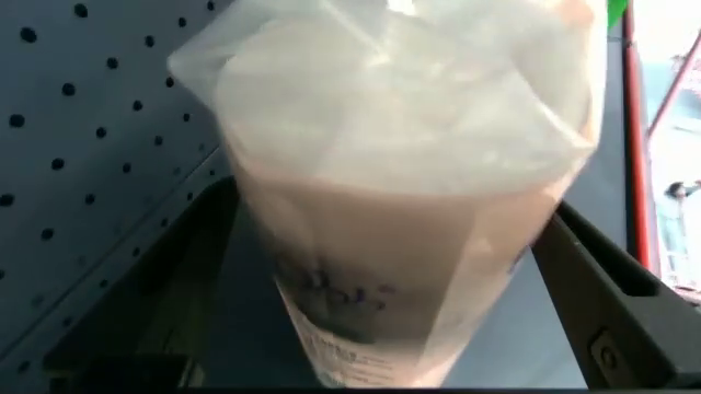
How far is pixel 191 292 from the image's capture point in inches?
3.58

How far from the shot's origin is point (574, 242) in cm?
9.4

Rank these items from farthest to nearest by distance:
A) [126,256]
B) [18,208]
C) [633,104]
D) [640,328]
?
[633,104] → [126,256] → [18,208] → [640,328]

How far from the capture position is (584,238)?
9.7 centimetres

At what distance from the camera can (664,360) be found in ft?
0.217

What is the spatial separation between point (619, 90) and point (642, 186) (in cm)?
13.7

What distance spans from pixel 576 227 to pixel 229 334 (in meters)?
0.209

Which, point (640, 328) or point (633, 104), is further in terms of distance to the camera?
point (633, 104)

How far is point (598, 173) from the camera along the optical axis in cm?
28.9

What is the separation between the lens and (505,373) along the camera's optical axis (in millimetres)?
202

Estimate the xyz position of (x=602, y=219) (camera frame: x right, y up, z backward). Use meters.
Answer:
(0.183, -0.011, -0.259)

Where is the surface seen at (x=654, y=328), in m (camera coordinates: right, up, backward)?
(0.060, -0.025, -0.071)

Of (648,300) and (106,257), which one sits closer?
(648,300)

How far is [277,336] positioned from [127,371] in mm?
177

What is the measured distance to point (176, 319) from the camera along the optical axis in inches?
3.28

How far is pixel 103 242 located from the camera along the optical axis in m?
0.215

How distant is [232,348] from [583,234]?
0.674 ft

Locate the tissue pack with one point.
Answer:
(405, 208)
